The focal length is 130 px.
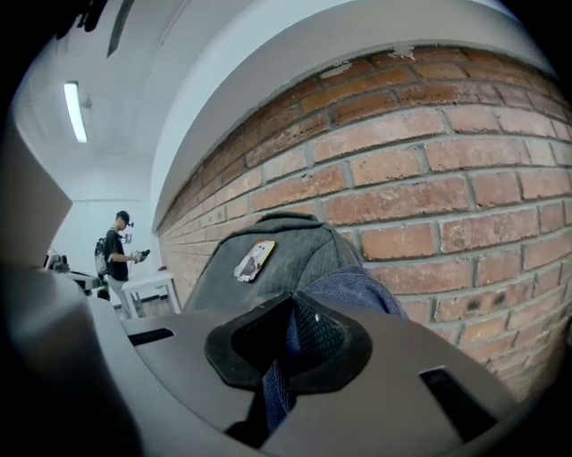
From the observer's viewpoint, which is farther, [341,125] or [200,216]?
[200,216]

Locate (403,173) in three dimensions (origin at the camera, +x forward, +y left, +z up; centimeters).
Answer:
(15.3, -15.8, 7.6)

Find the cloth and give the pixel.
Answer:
(353, 290)

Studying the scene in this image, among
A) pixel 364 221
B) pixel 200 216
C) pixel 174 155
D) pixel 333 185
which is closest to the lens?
pixel 364 221

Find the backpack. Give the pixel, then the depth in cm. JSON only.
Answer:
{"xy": [269, 260], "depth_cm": 16.9}

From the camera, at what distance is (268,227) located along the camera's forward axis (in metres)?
0.215

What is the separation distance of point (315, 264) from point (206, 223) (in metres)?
0.531

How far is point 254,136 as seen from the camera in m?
0.312

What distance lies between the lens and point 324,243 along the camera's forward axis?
12.8 centimetres

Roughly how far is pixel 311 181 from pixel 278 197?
0.080m

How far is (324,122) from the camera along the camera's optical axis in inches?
8.27

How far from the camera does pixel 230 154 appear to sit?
1.234 feet

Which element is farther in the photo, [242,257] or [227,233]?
[227,233]

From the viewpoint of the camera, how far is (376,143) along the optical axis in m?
0.169

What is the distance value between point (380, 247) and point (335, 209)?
0.301 ft

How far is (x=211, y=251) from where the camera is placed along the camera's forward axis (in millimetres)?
476

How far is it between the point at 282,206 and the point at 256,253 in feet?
0.403

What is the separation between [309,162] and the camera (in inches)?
9.23

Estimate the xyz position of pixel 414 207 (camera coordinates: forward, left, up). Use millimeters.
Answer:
(149, -169, 27)

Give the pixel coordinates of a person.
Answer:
(117, 245)
